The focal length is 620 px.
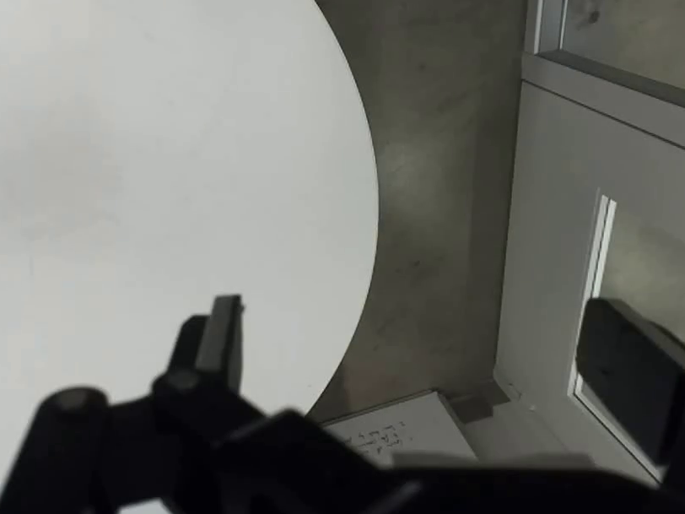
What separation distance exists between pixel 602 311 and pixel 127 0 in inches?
19.79

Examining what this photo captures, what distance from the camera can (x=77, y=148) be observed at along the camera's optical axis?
0.568m

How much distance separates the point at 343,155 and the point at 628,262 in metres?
0.978

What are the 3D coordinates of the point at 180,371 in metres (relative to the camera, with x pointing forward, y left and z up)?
(0.114, 0.030, -0.022)

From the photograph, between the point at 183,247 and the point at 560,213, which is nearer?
the point at 183,247

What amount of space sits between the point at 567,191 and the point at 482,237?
30.3 cm

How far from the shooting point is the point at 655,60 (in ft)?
4.612

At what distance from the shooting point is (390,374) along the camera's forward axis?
179.1 centimetres

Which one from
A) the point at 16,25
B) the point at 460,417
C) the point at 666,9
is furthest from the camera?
the point at 460,417

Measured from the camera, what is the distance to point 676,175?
1.109m

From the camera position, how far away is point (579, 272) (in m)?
1.419

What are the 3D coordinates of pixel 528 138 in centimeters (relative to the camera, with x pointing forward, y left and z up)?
(149.4, -43.5, 27.9)

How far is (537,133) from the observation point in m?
1.462

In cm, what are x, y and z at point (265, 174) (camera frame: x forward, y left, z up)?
(63.5, 8.0, 8.6)

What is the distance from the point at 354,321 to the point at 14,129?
428 millimetres

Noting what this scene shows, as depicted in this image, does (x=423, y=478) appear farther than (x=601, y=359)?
No

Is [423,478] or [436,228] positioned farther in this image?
[436,228]

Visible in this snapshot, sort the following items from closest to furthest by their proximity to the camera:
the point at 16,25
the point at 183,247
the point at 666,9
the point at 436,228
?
1. the point at 16,25
2. the point at 183,247
3. the point at 666,9
4. the point at 436,228

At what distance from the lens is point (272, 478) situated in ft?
0.284

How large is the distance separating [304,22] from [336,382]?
1.299m

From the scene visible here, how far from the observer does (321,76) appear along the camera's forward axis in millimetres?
606

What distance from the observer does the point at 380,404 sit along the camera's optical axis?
184.8 centimetres

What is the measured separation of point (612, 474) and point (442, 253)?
61.23 inches
